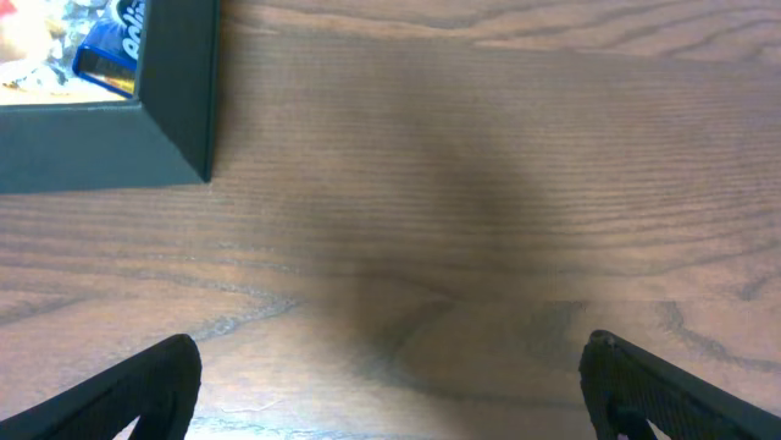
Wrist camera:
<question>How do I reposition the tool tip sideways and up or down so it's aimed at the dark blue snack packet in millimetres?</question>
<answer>131 millimetres to the left and 65 millimetres up, roughly.</answer>
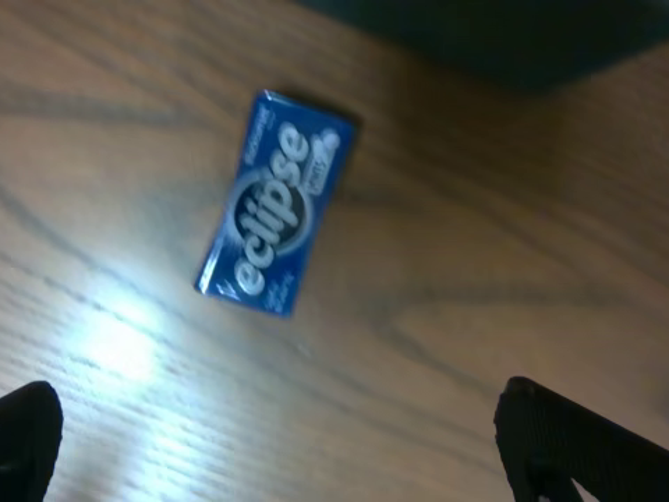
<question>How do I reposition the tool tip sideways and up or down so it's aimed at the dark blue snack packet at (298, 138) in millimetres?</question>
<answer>8 millimetres to the right and 40 millimetres up, roughly.</answer>
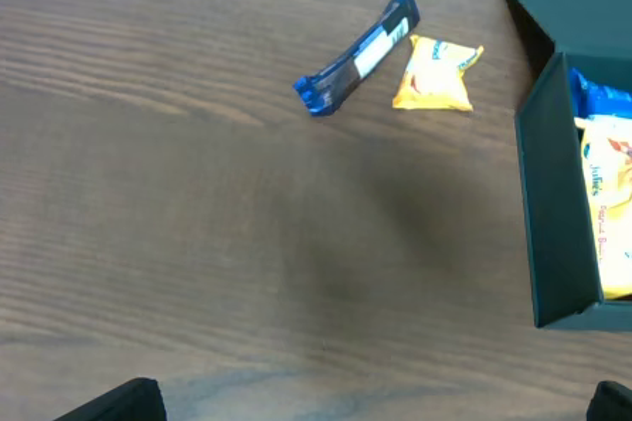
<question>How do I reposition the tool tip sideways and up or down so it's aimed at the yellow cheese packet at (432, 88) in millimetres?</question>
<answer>48 millimetres to the right and 22 millimetres up, roughly.</answer>
